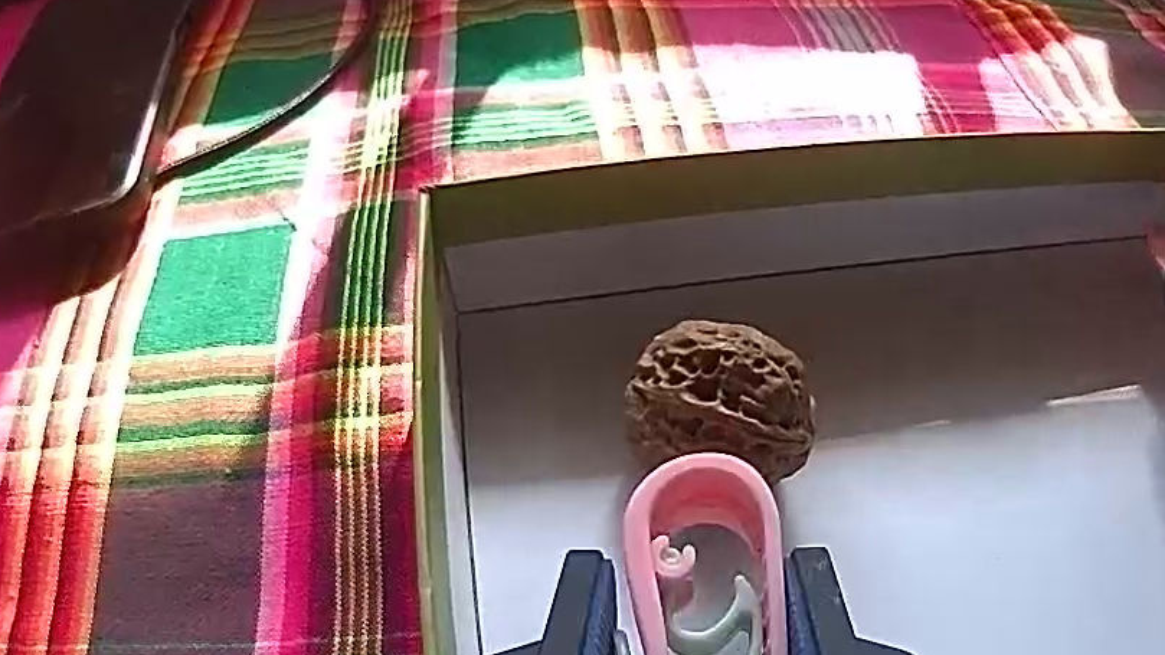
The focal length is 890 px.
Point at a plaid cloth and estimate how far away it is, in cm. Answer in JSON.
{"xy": [136, 577], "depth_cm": 14.1}
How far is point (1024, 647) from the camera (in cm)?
14.1
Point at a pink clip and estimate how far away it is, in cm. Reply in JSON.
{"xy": [696, 493], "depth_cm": 12.5}
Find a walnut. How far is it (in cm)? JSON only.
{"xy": [712, 382], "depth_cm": 14.2}
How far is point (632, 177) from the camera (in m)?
0.161
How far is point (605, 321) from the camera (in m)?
0.178
